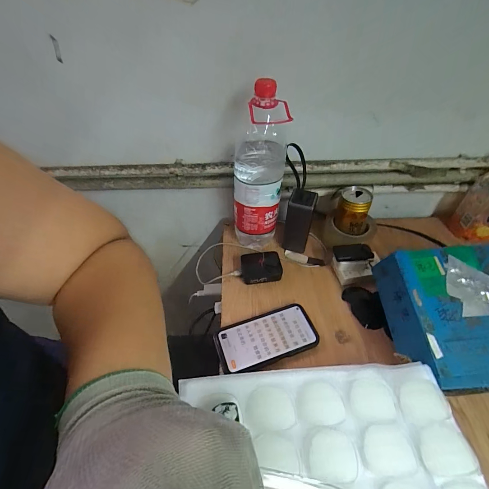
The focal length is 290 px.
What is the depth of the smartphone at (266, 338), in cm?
47.6
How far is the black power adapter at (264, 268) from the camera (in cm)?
56.9
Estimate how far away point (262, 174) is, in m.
0.485
